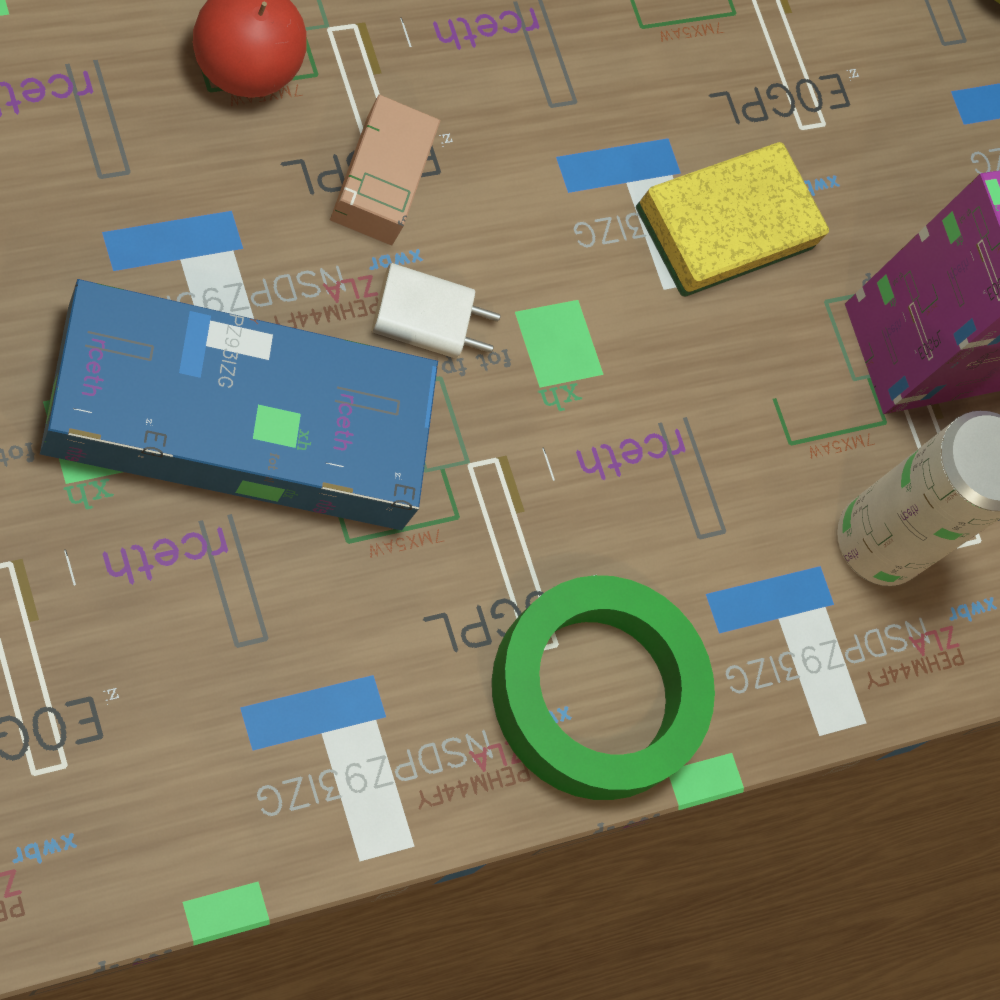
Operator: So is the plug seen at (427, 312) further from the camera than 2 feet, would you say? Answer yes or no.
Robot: Yes
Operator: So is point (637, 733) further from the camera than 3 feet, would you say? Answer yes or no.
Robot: Yes
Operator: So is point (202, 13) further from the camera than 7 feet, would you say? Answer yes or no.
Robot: No
